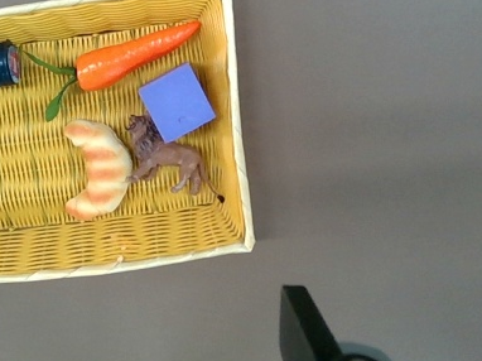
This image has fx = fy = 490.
In the pointing direction, the distance still to close between the jaws and the yellow woven tray at 52,261 is 368 mm.
